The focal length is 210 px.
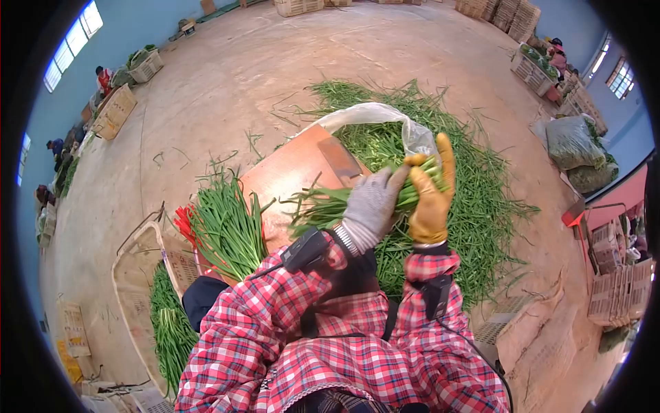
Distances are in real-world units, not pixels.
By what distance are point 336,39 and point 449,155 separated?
186.2 centimetres

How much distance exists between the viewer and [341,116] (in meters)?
0.783

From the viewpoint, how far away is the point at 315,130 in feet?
2.446

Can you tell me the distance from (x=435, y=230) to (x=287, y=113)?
112.5 cm

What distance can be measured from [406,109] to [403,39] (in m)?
1.196

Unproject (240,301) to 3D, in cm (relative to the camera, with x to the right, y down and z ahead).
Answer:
(-13.8, 12.8, 25.1)

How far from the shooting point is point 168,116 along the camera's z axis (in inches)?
44.47

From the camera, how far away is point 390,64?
4.348 feet

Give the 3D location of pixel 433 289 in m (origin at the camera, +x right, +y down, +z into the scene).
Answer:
(0.135, 0.116, 0.267)

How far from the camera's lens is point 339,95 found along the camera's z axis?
3.829ft

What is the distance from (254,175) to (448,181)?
61.8cm

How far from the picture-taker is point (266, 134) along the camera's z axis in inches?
42.93

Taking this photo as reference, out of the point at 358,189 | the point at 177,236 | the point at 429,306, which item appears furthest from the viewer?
the point at 177,236

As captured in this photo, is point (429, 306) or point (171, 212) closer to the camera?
point (429, 306)

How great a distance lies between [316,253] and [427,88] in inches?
58.62

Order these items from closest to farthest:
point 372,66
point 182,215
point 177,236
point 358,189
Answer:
1. point 358,189
2. point 182,215
3. point 177,236
4. point 372,66

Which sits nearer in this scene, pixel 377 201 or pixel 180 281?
pixel 377 201

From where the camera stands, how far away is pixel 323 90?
1.182m

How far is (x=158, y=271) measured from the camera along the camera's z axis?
651 mm

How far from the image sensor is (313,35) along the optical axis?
1.500m

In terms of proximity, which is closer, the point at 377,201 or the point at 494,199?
the point at 377,201

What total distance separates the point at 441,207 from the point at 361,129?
0.715 metres

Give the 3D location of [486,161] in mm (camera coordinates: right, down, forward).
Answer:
(913, -293, 1061)
